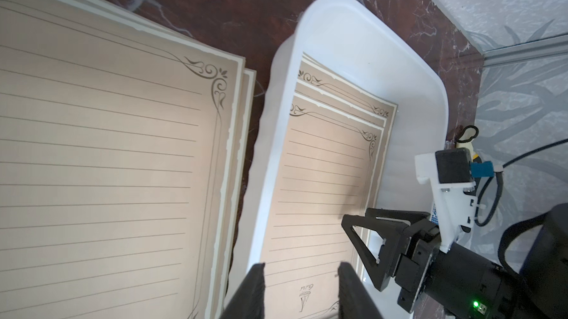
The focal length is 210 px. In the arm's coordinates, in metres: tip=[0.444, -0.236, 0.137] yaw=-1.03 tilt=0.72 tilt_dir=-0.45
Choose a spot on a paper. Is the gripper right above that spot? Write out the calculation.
Paper: pixel (121, 128)
Spot straight below the gripper: (249, 226)
Error right in the image: about -0.065 m
Error up in the image: about 0.060 m
Image right, in the arm's axes = (cos(yaw), sin(yaw)) = (cos(-1.03), sin(-1.03)) = (0.515, -0.857)
Image up, in the arm's axes = (-sin(yaw), cos(yaw)) = (0.857, 0.515)
Move = error right * image right + error up * image up = -0.065 * (0.515, -0.857) + 0.060 * (0.857, 0.515) = (0.018, 0.087) m
Target = tip + move = (0.444, -0.236) + (0.018, 0.087) = (0.462, -0.149) m
Length of the move = sqrt(0.018^2 + 0.087^2) = 0.089 m
Lined up (within 0.02 m)? 0.089 >= 0.02, so no
